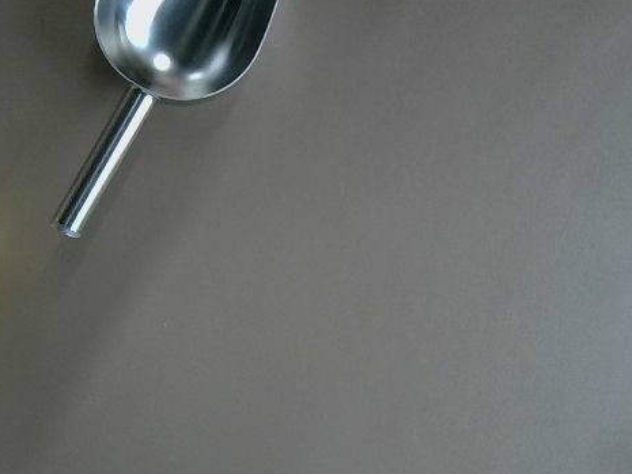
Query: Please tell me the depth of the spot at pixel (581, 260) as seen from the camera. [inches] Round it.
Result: 17 in
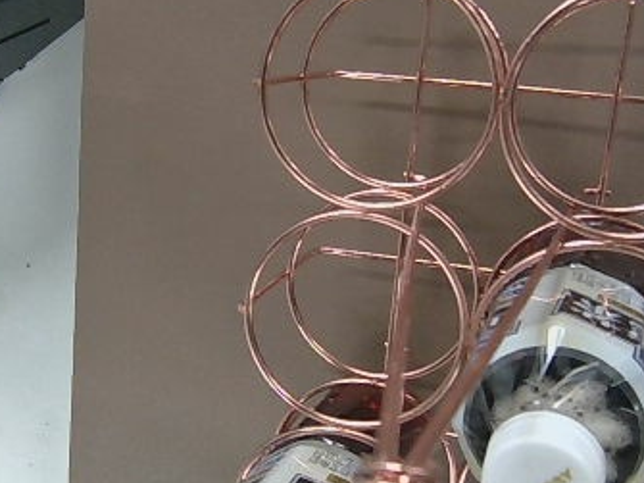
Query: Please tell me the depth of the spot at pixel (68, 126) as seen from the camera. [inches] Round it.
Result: 24 in
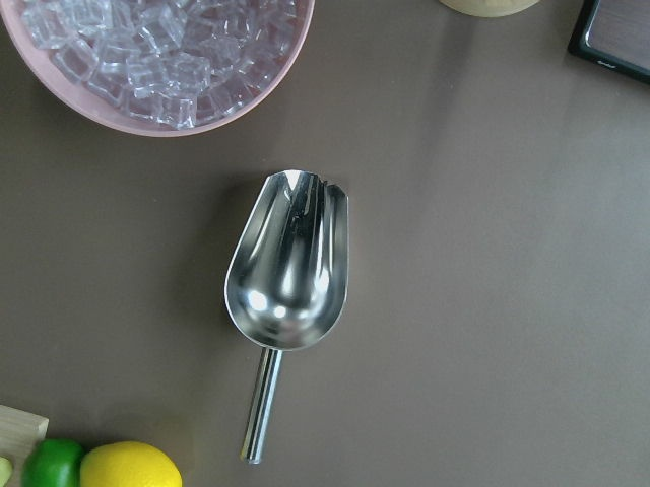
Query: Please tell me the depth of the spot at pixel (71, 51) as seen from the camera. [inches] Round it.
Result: 13 in
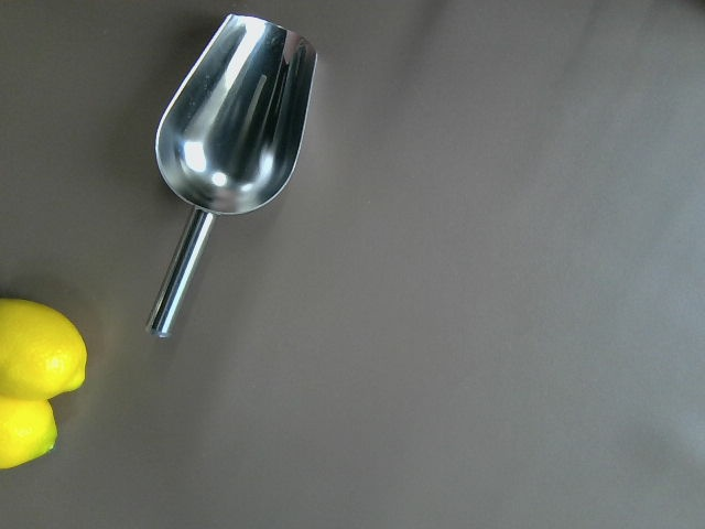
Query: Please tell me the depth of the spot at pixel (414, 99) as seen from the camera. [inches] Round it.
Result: 15 in
